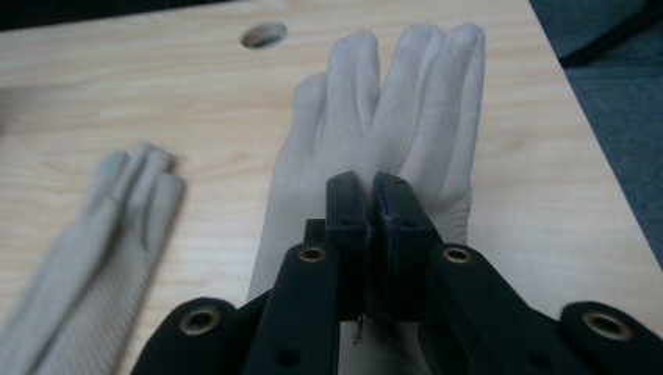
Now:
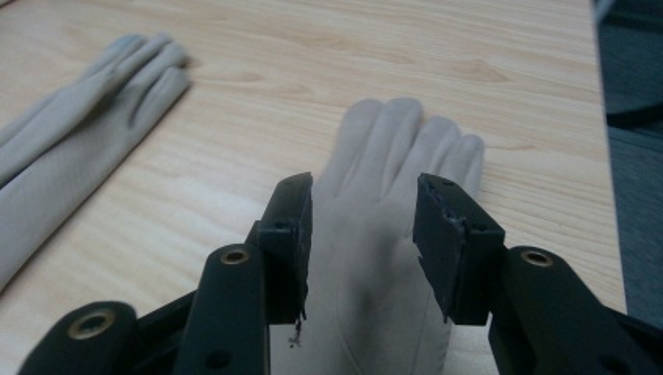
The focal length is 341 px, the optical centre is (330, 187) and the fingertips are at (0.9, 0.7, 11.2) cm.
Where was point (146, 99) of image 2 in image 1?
[150, 214]
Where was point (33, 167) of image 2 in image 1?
[68, 330]
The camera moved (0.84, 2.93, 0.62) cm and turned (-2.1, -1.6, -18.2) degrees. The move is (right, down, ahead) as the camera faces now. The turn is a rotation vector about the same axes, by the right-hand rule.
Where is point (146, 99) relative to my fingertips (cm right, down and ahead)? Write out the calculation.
Same point in image 1: (150, 214)
Lens distortion: small
Without the rotation = (150, 214) rotated by (2.1, 1.6, 18.2) degrees = (164, 146)
Parallax in y = 146 − 99 = 47 px
Pixels from centre = 146 − 187 = -41 px
Depth = (focal length × move down − pixels from centre × move ahead) / parallax = (341 × 2.93 − (-41) × 0.62) / 47 = (999.13 − (-25.42)) / 47 = 1024.55 / 47 = 21.8 cm
Right of the camera ≈ -12.0 cm
Down from the camera ≈ -5.6 cm
From the fingertips = (right, down, depth) − fingertips = (-12.0, -5.6, 21.8) − (0.9, 0.7, 11.2) = (-12.9, -6.3, 10.6) cm
If I closed now, would that point be between the fingertips? no
